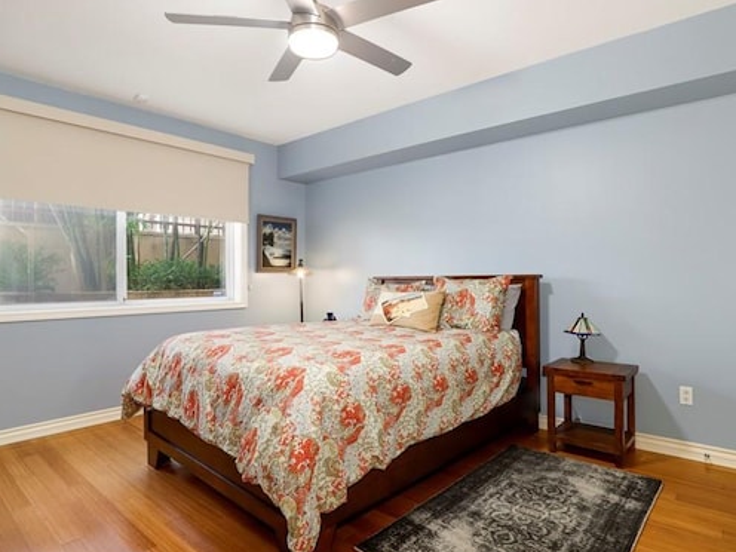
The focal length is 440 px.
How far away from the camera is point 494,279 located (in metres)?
3.21

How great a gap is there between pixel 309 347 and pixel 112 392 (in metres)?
2.32

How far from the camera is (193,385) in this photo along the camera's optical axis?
2.29 m

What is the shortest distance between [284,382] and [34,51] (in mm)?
2769

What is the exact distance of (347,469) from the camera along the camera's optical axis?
1.79 meters

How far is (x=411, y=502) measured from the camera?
2.25m

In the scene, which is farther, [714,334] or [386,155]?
[386,155]

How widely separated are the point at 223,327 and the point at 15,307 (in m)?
1.62

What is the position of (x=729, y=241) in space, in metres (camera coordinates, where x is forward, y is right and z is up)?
(2.58, 2.17, 0.21)

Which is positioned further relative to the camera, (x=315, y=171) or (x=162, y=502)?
(x=315, y=171)

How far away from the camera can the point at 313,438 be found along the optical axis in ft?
5.43

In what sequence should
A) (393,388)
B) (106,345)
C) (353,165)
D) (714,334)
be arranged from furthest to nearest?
(353,165)
(106,345)
(714,334)
(393,388)

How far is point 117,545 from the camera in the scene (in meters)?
1.95

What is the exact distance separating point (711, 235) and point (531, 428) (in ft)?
5.73

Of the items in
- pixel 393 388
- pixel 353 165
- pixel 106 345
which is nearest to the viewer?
pixel 393 388

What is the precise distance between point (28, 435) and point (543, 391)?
3.75m

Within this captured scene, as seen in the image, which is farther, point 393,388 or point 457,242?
point 457,242

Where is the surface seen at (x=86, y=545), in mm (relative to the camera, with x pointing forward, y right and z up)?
(1958, -1209, -1159)

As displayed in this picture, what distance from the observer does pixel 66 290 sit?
3611mm

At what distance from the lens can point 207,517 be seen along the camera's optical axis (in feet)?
7.09

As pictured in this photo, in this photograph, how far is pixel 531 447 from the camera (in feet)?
9.59

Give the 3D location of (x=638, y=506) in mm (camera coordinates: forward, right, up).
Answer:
(2144, 1328, -1128)

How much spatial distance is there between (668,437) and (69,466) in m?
3.75
